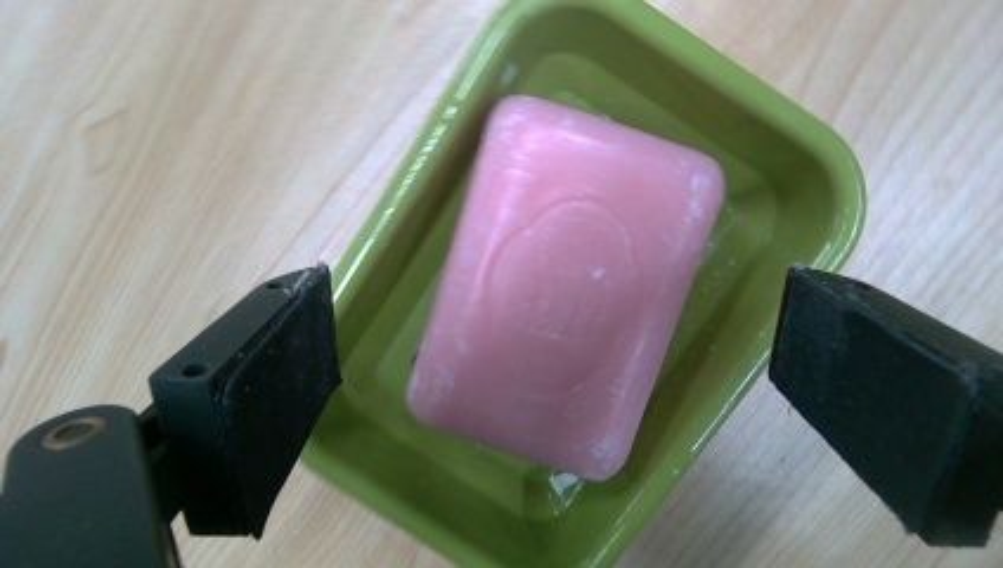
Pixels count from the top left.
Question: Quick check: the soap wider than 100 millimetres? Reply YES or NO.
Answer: NO.

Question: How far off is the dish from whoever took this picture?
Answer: It's 111 millimetres away.

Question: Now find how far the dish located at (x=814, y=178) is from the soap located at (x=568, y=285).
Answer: I get 59 millimetres.

